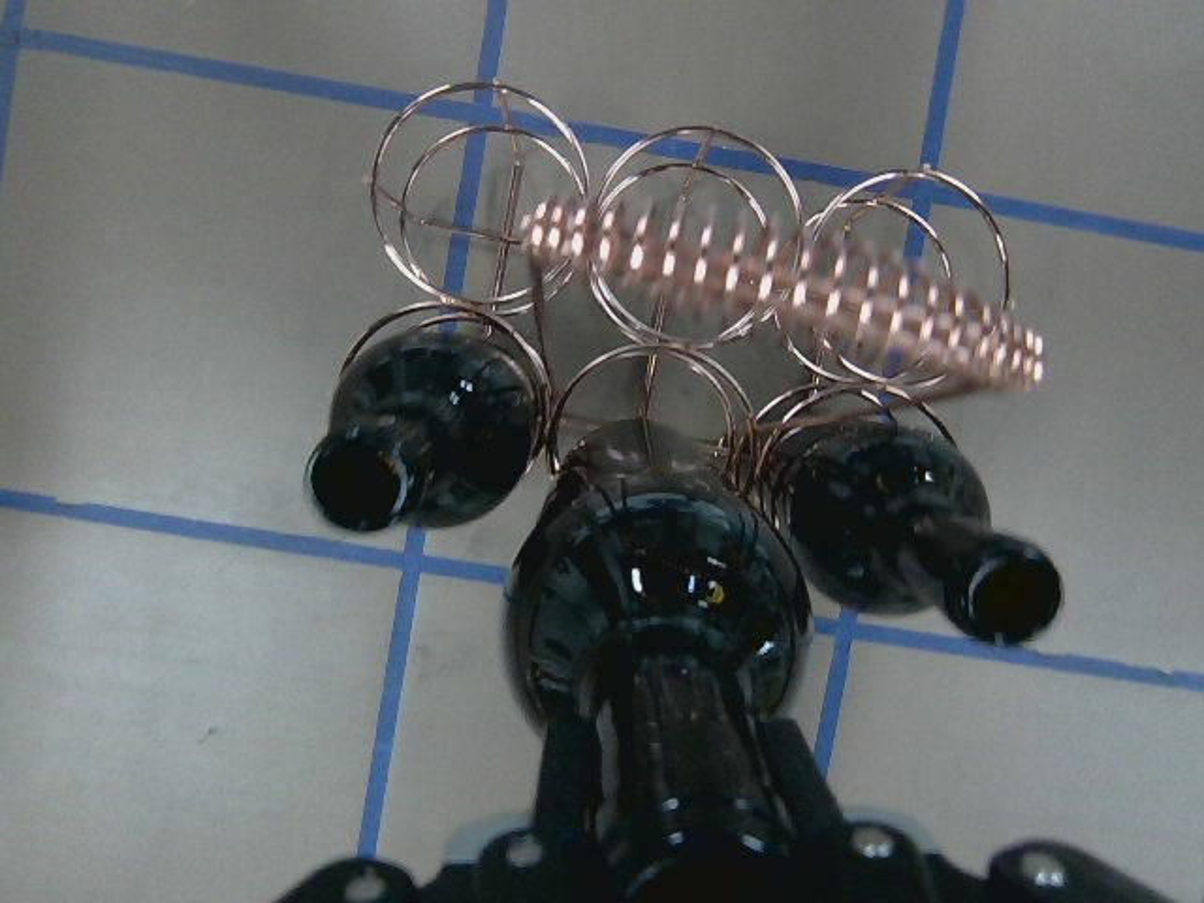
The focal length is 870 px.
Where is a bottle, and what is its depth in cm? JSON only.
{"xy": [382, 471], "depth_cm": 20.8}
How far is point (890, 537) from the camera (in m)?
0.278
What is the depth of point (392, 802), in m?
0.474
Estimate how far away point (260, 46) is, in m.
0.444
